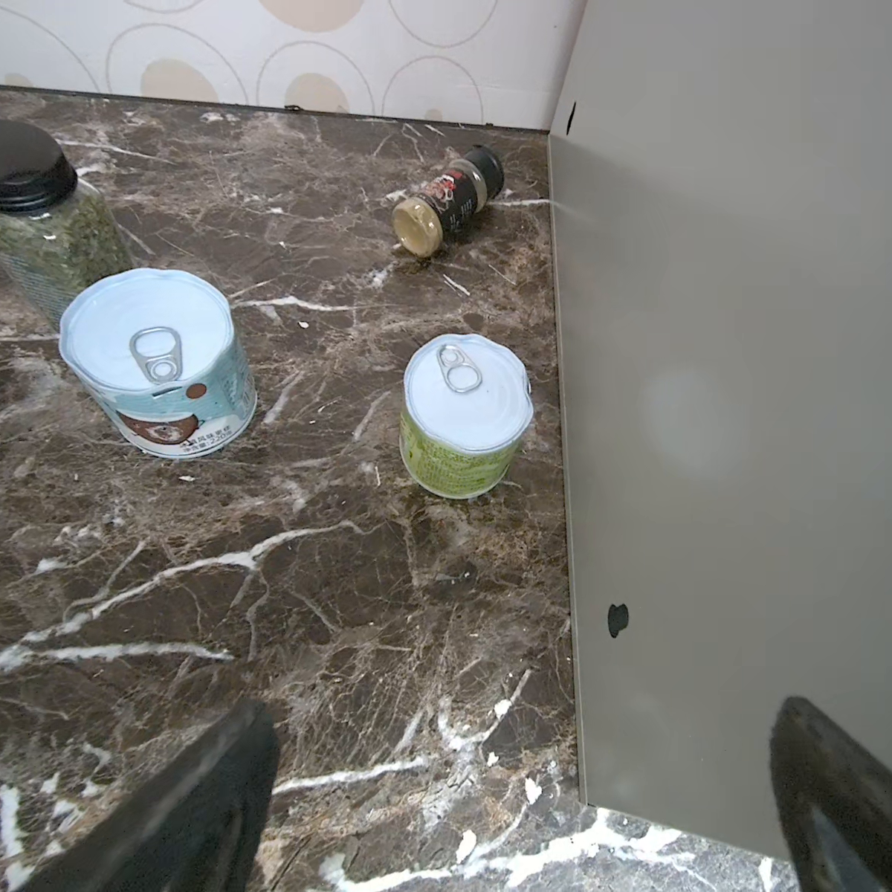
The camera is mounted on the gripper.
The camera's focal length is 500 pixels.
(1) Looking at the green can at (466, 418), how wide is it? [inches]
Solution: 2.9
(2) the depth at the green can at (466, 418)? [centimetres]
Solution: 27.6
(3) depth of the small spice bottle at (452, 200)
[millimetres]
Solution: 390
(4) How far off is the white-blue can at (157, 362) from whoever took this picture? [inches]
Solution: 9.7
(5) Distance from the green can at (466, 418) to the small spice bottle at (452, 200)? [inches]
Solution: 8.0
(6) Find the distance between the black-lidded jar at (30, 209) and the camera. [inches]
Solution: 9.0
